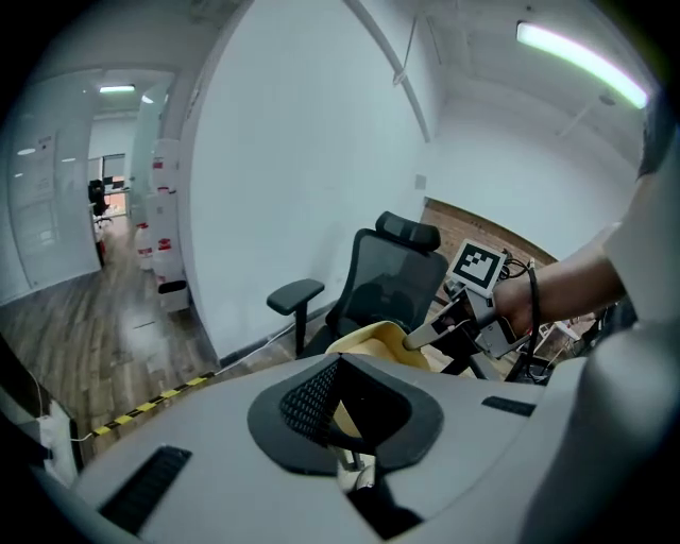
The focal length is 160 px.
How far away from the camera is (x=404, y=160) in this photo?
137.9 cm

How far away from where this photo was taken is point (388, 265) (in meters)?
0.821

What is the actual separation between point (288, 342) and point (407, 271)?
0.937m

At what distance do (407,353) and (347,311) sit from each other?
0.555m

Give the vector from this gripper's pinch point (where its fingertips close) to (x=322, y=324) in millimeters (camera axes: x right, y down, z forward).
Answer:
(-148, 400, 1293)

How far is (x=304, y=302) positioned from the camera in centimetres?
43.5

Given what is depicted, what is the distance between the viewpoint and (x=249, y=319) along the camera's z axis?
0.823m

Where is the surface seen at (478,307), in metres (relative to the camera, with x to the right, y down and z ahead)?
(0.180, 0.043, 0.165)

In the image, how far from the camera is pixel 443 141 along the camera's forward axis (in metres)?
1.552

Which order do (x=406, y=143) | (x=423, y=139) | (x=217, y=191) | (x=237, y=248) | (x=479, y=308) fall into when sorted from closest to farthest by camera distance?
1. (x=479, y=308)
2. (x=217, y=191)
3. (x=237, y=248)
4. (x=406, y=143)
5. (x=423, y=139)

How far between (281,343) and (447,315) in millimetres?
1122

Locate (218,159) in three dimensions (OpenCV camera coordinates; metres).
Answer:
(-0.404, -0.387, 0.399)

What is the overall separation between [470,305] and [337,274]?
1.193 m

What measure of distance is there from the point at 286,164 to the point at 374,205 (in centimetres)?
90.2

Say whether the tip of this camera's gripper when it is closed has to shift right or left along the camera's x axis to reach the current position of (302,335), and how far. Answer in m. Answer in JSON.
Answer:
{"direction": "left", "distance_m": 0.144}

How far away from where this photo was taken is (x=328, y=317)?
0.821 metres

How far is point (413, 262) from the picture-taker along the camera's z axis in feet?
2.632

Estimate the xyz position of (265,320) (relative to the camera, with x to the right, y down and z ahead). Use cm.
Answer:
(-45.2, 28.6, 92.7)

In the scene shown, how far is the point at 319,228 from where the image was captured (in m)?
0.957

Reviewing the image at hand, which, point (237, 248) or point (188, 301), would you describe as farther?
point (188, 301)

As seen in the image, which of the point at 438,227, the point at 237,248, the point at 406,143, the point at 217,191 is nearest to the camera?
the point at 217,191

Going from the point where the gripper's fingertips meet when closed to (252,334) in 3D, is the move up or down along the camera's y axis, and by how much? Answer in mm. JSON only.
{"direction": "down", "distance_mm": 314}

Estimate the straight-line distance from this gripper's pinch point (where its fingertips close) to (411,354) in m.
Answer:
0.188

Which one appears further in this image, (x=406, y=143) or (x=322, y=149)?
(x=406, y=143)

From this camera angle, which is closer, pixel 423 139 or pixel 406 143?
pixel 406 143

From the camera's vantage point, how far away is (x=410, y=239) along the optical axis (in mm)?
822

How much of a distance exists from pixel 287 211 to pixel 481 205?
91.70 inches
